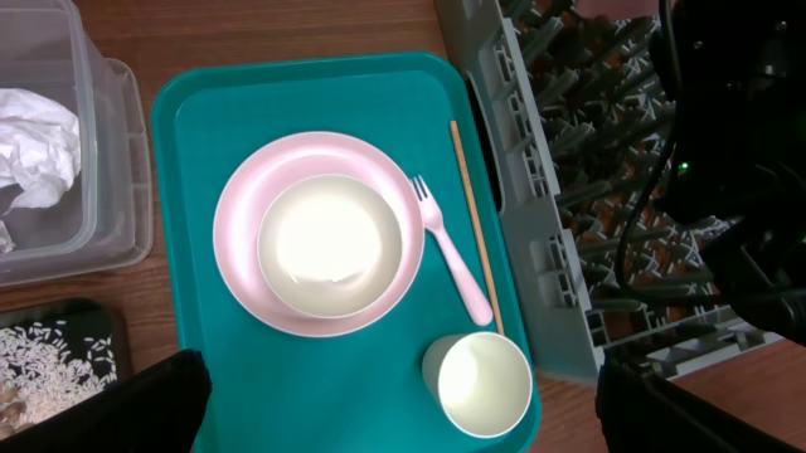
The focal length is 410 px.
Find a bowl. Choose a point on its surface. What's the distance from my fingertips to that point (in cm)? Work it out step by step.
Where the fingertips would meet: at (400, 372), depth ≈ 9.5 cm
Bowl: at (329, 234), depth ≈ 37.9 cm
Forward = object depth − fingertip depth = 37.9 − 9.5 = 28.4 cm
Right of the fingertips ≈ -6.8 cm
Down from the fingertips ≈ -2.7 cm
Straight-line distance = √(forward² + right² + down²) = √(28.4² + (-6.8)² + (-2.7)²) = 29.3 cm
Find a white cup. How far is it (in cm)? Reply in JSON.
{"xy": [476, 371], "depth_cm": 36.9}
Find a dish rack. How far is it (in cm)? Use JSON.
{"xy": [574, 111], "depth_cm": 45.0}
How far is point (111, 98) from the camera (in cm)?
33.8
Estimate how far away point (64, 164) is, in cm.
31.7
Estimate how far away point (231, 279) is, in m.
0.34
